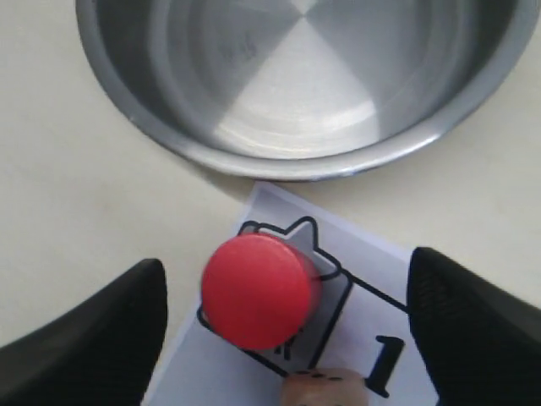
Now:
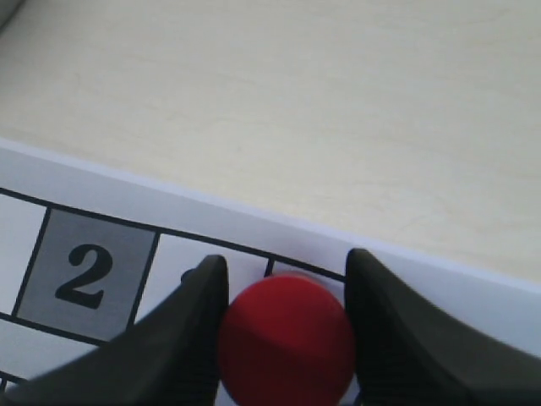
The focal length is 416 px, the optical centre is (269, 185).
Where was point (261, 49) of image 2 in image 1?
out of view
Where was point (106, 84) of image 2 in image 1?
[533, 220]
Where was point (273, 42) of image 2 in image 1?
out of view
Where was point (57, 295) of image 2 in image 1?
out of view
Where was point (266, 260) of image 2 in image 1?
out of view
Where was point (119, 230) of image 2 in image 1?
out of view
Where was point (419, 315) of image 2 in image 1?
on the gripper
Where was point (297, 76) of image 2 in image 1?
out of view
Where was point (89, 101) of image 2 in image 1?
[512, 236]
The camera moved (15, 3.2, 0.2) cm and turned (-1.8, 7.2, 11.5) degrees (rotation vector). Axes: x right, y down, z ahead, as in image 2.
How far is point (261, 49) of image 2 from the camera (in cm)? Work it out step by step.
Match in image 1: out of view, so can't triangulate
Estimated depth ≈ 17.1 cm
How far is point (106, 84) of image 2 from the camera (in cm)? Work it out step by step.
Match in image 1: (533, 220)
Lens distortion: small
Corrected for the turn = (533, 220) rotated by (1.8, -7.2, -11.5) degrees = (465, 160)
Shift in x = 465 - 106 = 359 px
Pixels from centre = 465 - 269 = 196 px
Depth = (focal length · move right - pixels from centre · move ahead) / shift = (416 · 15 - 196 · 0.2) / 359 = (6240 - 39.2) / 359 = 6200.8 / 359 = 17.3 cm
